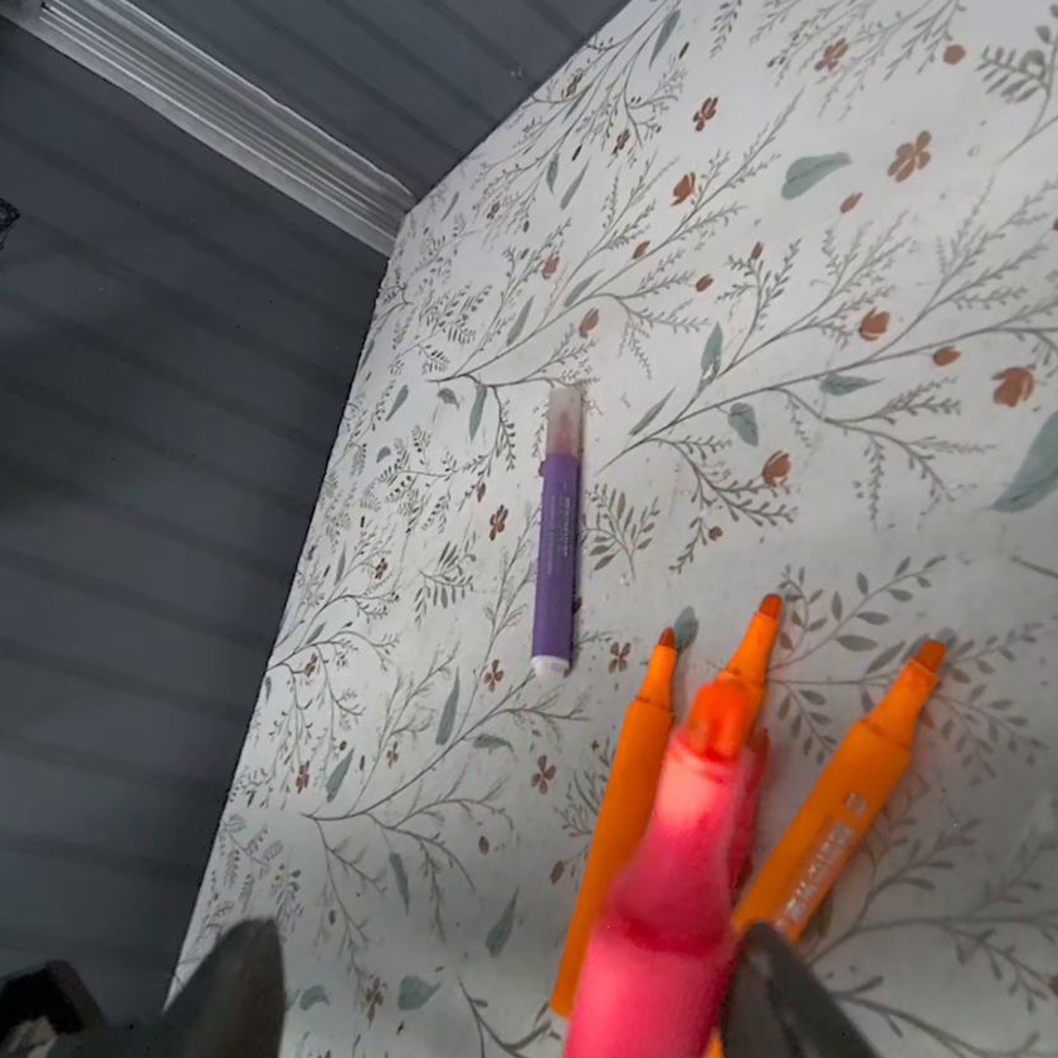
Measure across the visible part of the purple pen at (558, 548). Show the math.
True size: about 13.4 cm
Endpoints: (550, 675), (569, 387)
Size in pixels = sqrt((569 - 550)^2 + (675 - 387)^2) = 289 px
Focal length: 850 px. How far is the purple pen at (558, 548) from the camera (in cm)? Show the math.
Distance = focal length * true size / size in pixels = 850 * 13.4 / 289 = 39.4 cm
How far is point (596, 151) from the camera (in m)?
0.498
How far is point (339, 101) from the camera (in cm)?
73.1
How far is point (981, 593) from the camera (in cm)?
21.6
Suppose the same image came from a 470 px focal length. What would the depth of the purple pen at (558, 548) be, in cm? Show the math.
Distance = focal length * true size / size in pixels = 470 * 13.4 / 289 = 21.8 cm
